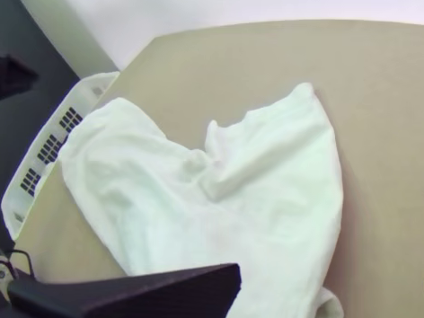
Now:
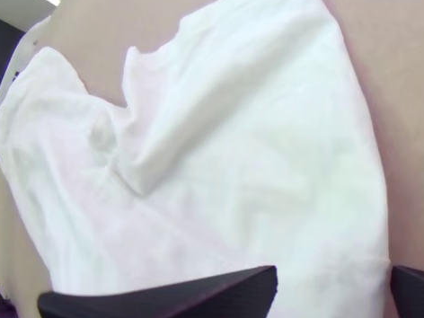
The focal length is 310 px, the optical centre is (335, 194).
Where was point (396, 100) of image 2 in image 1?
[356, 167]
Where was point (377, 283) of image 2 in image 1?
[334, 239]
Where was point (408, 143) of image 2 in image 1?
[359, 187]
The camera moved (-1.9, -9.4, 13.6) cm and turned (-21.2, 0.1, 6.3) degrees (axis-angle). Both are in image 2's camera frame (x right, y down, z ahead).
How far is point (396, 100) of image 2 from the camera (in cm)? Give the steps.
Same point in image 1: (356, 167)
Lens distortion: too large to triangulate
Estimated depth: about 14.7 cm
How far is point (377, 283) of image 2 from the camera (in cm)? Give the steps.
Same point in image 1: (334, 239)
Lens distortion: small
Without the rotation = (334, 239) rotated by (21.2, -0.1, -6.3) degrees = (332, 123)
Disparity in y = 123 - 283 = -160 px
Pixels from centre = 123 - 194 = -71 px
Depth = (focal length * move down - pixels from centre * move ahead) / disparity = (310 * (-9.4) - (-71) * 13.6) / (-160) = (-2914 - (-965.6)) / (-160) = -1948.4 / (-160) = 12.2 cm
